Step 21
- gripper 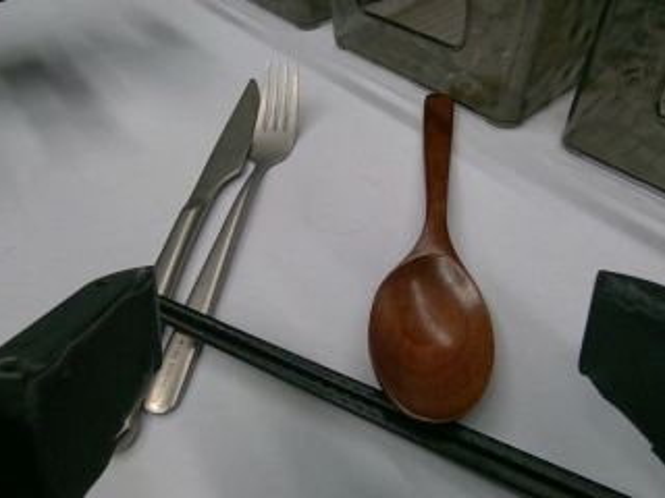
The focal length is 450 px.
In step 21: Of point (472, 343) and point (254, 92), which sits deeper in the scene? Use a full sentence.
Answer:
When point (472, 343) and point (254, 92) are compared by camera distance, the farther is point (254, 92).
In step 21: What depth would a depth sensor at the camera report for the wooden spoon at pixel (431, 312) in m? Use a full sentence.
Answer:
The z-distance from the camera to the wooden spoon at pixel (431, 312) is 0.148 metres.
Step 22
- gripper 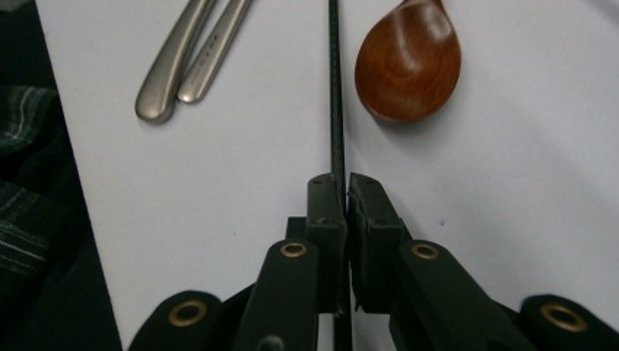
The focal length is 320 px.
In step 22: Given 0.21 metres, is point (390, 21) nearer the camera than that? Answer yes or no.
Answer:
yes
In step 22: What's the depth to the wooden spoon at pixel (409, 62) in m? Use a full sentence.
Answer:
The range from the camera to the wooden spoon at pixel (409, 62) is 0.121 metres.
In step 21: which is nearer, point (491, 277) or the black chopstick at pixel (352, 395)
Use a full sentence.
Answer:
Of point (491, 277) and the black chopstick at pixel (352, 395), the camera is closer to the black chopstick at pixel (352, 395).
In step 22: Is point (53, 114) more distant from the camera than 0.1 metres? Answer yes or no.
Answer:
yes
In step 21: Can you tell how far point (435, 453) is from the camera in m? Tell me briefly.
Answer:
The camera sees point (435, 453) at a depth of 0.135 metres.
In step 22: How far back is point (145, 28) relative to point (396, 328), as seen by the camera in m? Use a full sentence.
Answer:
Compared with point (396, 328), point (145, 28) is farther from the lens by 0.102 metres.
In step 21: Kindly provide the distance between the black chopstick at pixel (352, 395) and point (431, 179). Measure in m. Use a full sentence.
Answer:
The segment joining the black chopstick at pixel (352, 395) and point (431, 179) has a length of 0.105 metres.
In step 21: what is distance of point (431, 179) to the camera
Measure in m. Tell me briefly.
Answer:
The camera sees point (431, 179) at a depth of 0.205 metres.
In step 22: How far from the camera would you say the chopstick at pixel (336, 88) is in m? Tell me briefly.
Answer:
The depth of the chopstick at pixel (336, 88) is 0.136 metres.
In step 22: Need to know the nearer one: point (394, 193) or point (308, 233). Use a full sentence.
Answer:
Of point (308, 233) and point (394, 193), the one nearer the lens is point (308, 233).
